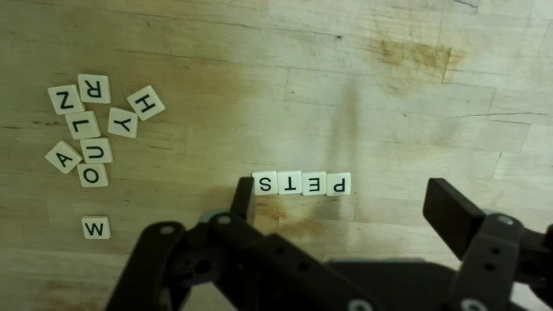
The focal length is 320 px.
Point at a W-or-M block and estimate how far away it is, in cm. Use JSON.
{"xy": [95, 227], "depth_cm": 25.0}
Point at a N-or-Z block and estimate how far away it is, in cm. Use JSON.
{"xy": [66, 100], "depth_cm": 21.5}
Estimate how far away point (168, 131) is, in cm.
22.9
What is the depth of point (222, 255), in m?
0.112
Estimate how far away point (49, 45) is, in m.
0.207
